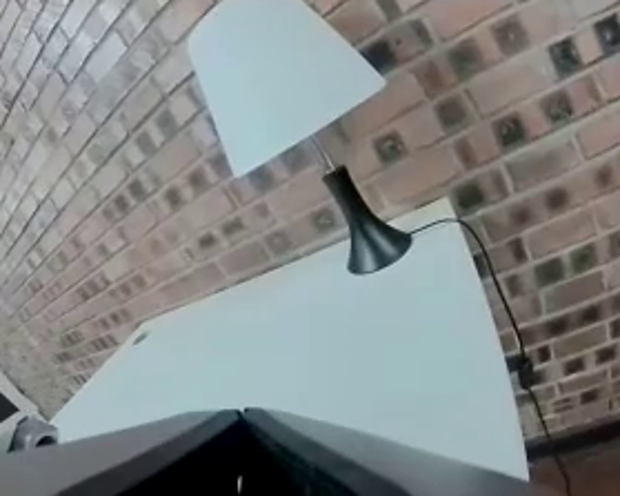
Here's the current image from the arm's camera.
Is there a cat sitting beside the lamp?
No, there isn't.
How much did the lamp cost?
The photo doesn't show what the lamp cost, so I can't tell.
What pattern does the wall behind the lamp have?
A brick pattern
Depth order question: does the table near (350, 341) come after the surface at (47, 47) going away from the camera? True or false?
false
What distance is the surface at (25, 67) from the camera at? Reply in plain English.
Relative to the camera, the surface at (25, 67) sits at a depth of 556mm.
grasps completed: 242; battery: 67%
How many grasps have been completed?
242 grasps
